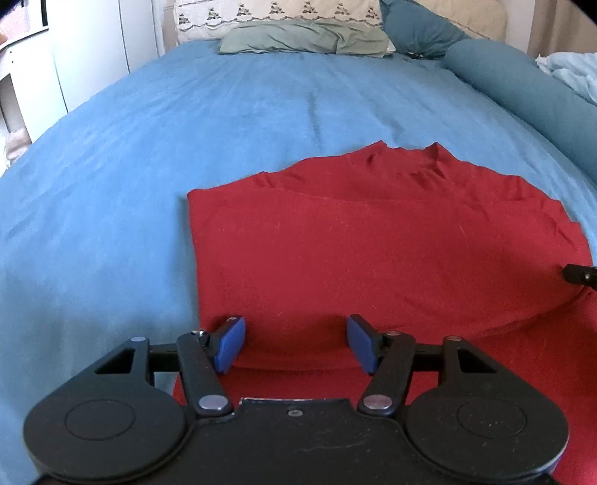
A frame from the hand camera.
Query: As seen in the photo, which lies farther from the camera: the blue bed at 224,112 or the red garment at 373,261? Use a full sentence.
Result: In terms of distance to the camera, between the blue bed at 224,112 and the red garment at 373,261 the larger belongs to the blue bed.
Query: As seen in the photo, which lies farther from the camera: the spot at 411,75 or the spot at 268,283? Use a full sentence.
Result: In terms of distance to the camera, between the spot at 411,75 and the spot at 268,283 the larger belongs to the spot at 411,75.
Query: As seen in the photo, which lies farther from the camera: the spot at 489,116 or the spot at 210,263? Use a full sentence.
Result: In terms of distance to the camera, between the spot at 489,116 and the spot at 210,263 the larger belongs to the spot at 489,116.
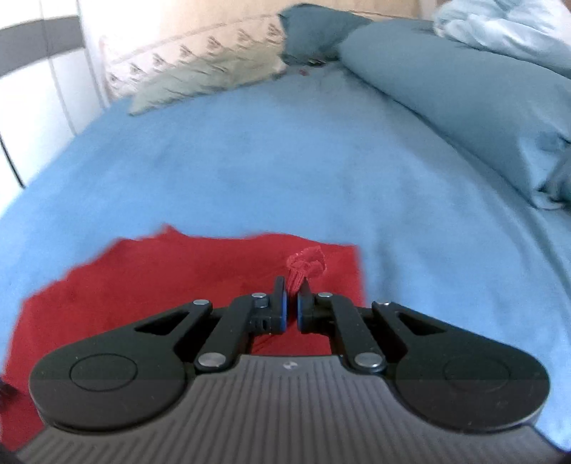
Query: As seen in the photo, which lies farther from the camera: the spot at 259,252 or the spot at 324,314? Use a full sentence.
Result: In terms of distance to the camera, between the spot at 259,252 and the spot at 324,314 the larger belongs to the spot at 259,252.
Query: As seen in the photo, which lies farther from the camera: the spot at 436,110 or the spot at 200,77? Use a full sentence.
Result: In terms of distance to the camera, between the spot at 436,110 and the spot at 200,77 the larger belongs to the spot at 200,77.
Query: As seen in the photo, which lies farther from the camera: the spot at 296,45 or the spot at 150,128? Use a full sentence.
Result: In terms of distance to the camera, between the spot at 296,45 and the spot at 150,128 the larger belongs to the spot at 296,45.
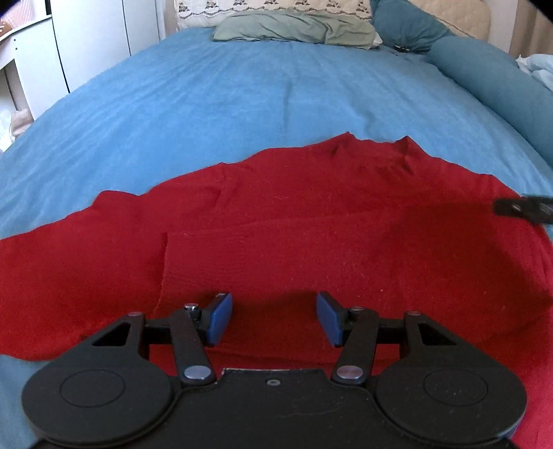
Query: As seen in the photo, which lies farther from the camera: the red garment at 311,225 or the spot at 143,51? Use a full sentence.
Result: In terms of distance to the camera, between the red garment at 311,225 and the spot at 143,51 the larger belongs to the spot at 143,51.
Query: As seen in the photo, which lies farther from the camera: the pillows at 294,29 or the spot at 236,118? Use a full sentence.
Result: In terms of distance to the camera, between the pillows at 294,29 and the spot at 236,118 the larger belongs to the pillows at 294,29.
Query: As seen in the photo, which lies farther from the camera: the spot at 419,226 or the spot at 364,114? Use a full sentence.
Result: In terms of distance to the camera, between the spot at 419,226 and the spot at 364,114 the larger belongs to the spot at 364,114.
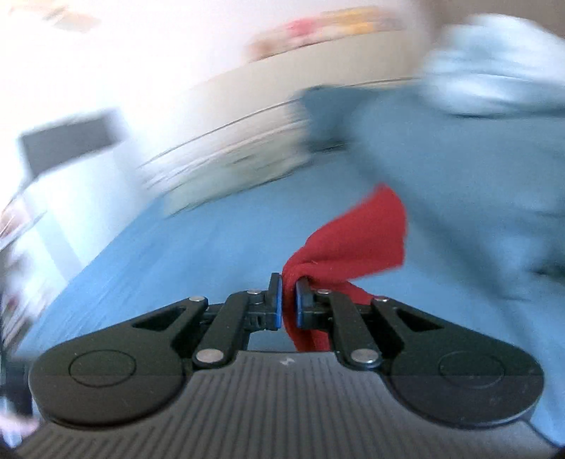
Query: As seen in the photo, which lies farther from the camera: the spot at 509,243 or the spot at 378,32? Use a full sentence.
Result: In terms of distance to the camera, between the spot at 509,243 and the spot at 378,32 the larger belongs to the spot at 378,32.
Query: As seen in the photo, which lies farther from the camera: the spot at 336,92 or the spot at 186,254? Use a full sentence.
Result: In terms of distance to the camera, between the spot at 336,92 and the spot at 186,254 the larger belongs to the spot at 336,92.
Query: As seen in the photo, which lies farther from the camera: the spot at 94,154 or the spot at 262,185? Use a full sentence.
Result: In terms of distance to the camera, between the spot at 94,154 and the spot at 262,185 the larger belongs to the spot at 94,154.
